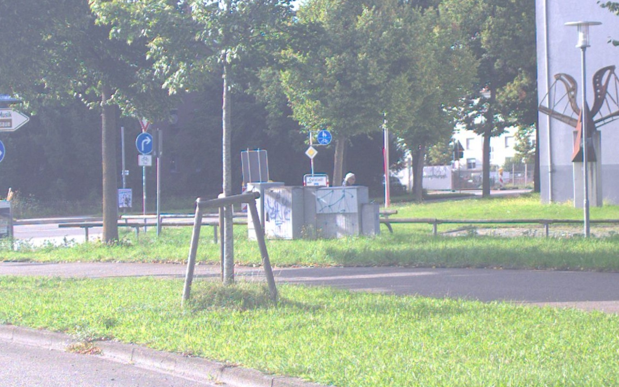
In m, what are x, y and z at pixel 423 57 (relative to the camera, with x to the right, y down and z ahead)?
(4.72, -5.62, 76.91)

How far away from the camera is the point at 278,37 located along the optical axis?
19.5 meters

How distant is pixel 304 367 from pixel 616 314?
197 inches

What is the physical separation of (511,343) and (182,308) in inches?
197

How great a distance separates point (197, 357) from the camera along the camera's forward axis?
14853 mm

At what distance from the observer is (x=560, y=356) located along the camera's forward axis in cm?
1391

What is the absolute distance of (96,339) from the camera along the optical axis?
1673 centimetres

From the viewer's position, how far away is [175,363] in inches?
599

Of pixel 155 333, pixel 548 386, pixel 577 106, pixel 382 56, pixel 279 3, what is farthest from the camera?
pixel 382 56

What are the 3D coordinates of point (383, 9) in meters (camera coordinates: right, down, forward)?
(3.00, -7.42, 75.12)

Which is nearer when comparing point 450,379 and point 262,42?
point 450,379

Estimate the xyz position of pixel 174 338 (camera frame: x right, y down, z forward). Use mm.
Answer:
(-1178, 1254, 16102)

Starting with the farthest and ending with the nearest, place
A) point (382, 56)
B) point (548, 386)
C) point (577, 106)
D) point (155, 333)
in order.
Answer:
point (382, 56) → point (577, 106) → point (155, 333) → point (548, 386)

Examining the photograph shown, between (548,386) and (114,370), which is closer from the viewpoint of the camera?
(548,386)

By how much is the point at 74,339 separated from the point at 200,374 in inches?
125

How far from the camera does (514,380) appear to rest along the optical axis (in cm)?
1178

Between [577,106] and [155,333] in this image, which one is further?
[577,106]

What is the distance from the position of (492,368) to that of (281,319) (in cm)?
518

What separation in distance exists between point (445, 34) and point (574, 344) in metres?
64.4

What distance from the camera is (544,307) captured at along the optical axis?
60.0ft

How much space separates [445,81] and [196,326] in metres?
61.1

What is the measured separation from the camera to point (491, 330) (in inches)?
651

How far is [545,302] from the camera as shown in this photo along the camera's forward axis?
20216 mm
